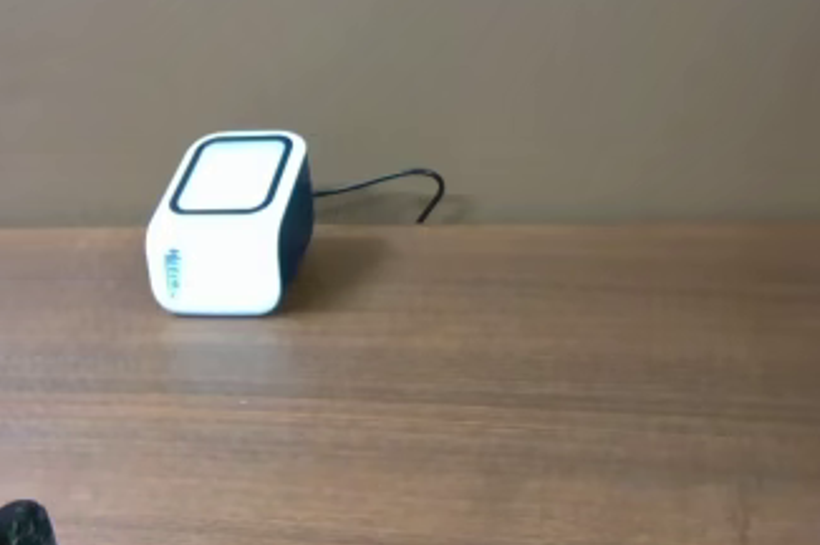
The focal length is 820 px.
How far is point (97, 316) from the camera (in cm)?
54.2
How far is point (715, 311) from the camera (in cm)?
49.4
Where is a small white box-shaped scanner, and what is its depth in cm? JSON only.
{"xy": [233, 223], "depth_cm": 51.4}
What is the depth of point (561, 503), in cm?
35.7
